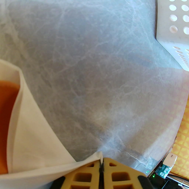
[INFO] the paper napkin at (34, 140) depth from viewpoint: 2.2 inches
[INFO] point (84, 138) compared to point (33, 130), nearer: point (33, 130)
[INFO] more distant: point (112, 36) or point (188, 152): point (188, 152)
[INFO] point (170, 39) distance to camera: 3.8 inches
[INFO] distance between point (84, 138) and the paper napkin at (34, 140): 1.5 inches
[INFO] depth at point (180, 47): 3.7 inches
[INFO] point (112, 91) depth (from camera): 3.6 inches
